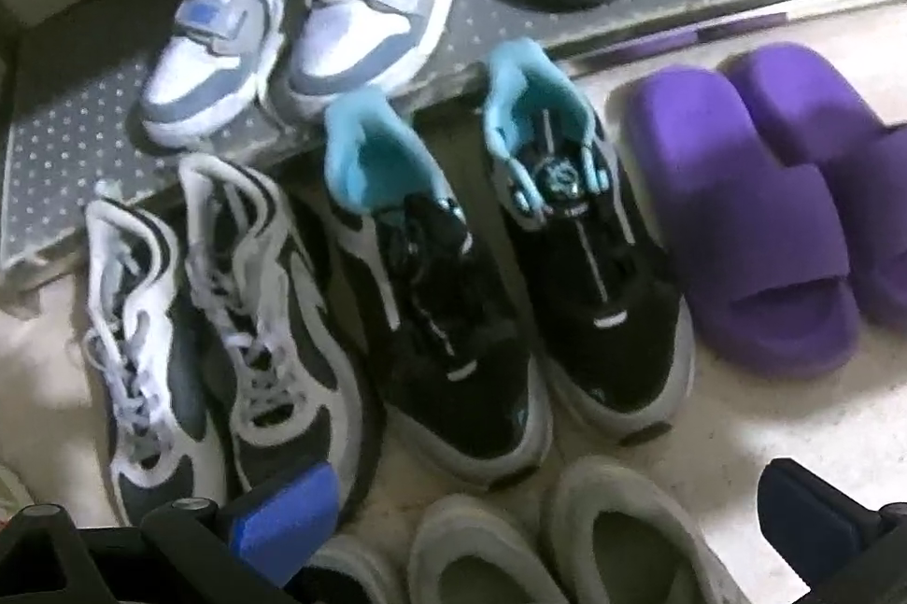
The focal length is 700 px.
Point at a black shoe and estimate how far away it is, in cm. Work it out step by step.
Position in the image: (608, 307)
Edge pixels: (517, 258), (642, 221)
Size in the image = √((642 - 517)² + (258 - 221)²) = 130 px
True size ≈ 7.9 cm
Depth = focal length × true size / size in the image = 700 × 7.9 / 130 = 42.5 cm
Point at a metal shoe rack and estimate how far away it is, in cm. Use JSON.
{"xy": [105, 46], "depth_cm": 51.6}
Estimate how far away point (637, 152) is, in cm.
49.4
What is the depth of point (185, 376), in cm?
40.1
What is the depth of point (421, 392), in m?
0.398
